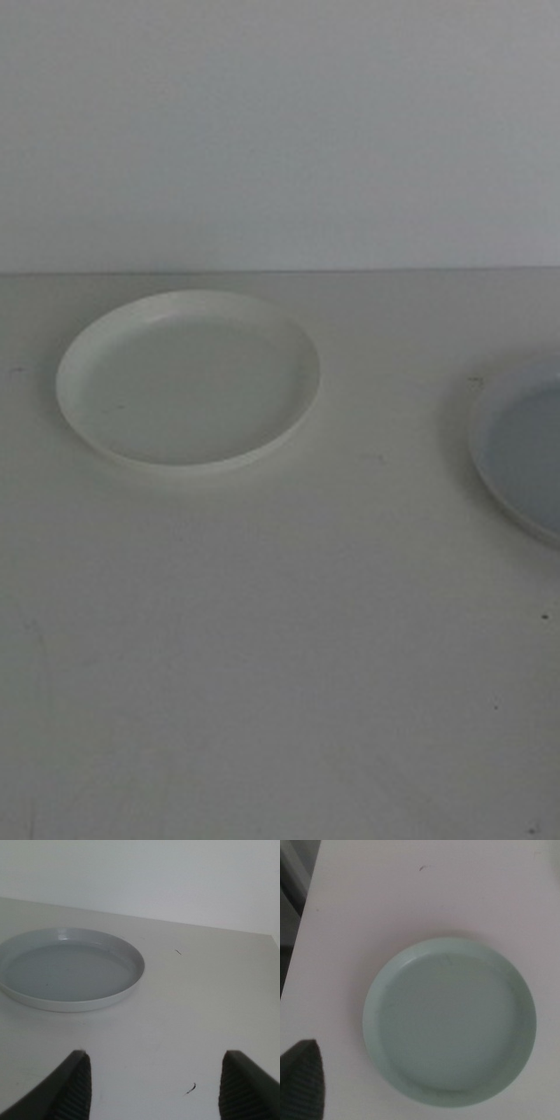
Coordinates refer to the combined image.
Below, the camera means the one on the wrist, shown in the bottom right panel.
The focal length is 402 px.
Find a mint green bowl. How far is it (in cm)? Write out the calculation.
Pixel: (451, 1019)
Edge pixels: (389, 961), (510, 1083)
Size in the image = √((510 − 389)² + (1083 − 961)²) = 172 px
True size ≈ 18.5 cm
Depth = focal length × true size ÷ size in the image = 402 × 18.5 ÷ 172 = 43.2 cm
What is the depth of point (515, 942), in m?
0.485
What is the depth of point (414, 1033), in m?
0.441
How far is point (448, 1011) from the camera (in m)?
0.449
